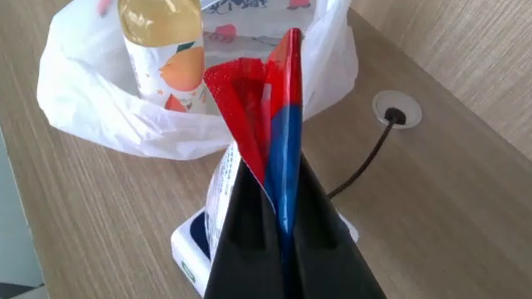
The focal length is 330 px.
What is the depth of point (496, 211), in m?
0.323
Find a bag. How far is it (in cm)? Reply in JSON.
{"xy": [94, 108], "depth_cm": 28.7}
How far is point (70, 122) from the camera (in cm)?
30.2
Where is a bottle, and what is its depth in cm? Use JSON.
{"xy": [160, 13], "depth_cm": 22.5}
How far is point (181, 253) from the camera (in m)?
0.234
